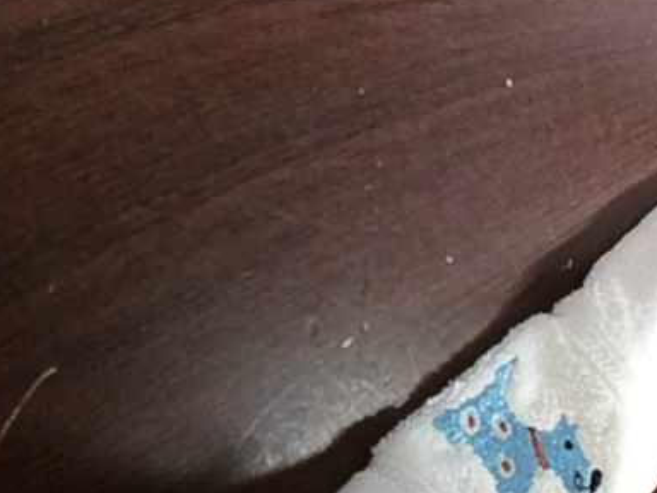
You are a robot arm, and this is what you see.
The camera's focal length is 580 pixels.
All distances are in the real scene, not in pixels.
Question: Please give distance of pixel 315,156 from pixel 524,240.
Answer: around 0.070 m

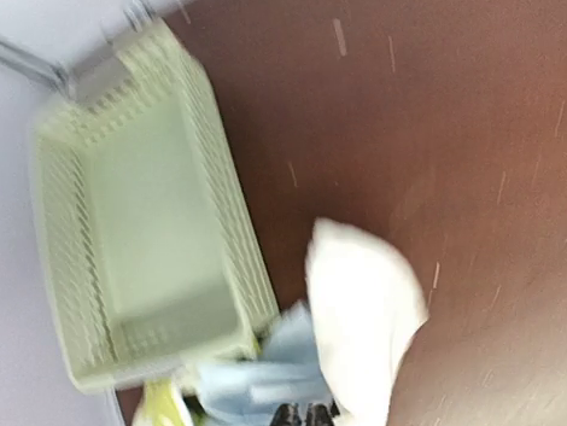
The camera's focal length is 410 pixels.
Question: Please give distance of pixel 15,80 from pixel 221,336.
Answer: around 0.479 m

